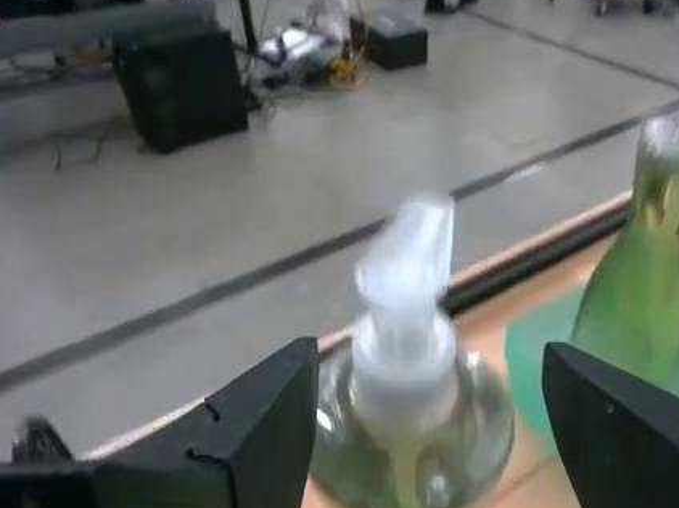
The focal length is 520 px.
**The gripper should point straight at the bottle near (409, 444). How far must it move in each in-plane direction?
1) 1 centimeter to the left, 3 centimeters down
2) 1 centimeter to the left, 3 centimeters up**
1)

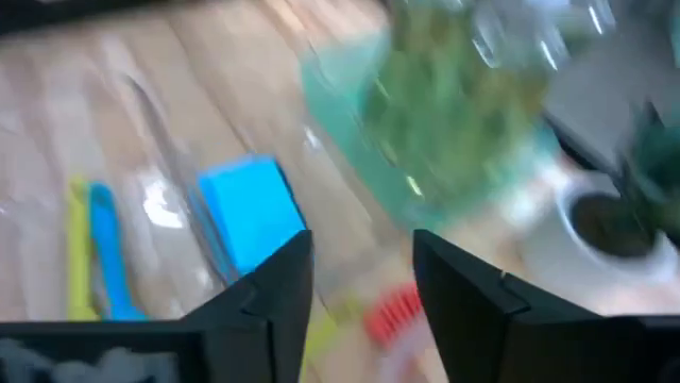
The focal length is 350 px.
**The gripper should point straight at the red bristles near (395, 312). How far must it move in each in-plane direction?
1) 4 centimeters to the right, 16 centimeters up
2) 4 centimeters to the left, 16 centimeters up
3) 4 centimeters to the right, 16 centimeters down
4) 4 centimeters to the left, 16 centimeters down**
3)

